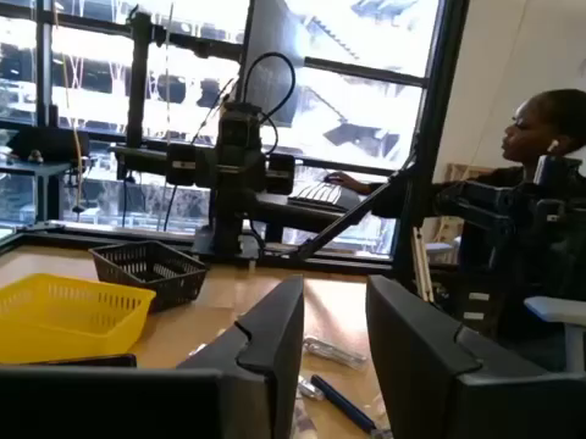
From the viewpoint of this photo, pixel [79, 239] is 73.1 cm away.
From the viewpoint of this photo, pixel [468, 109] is 272.7 cm away.
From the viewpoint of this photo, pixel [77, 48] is 265.1 cm away.
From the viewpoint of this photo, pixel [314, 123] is 298.6 cm away.
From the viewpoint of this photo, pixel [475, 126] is 275.3 cm away.
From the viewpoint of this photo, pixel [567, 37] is 261.2 cm away.
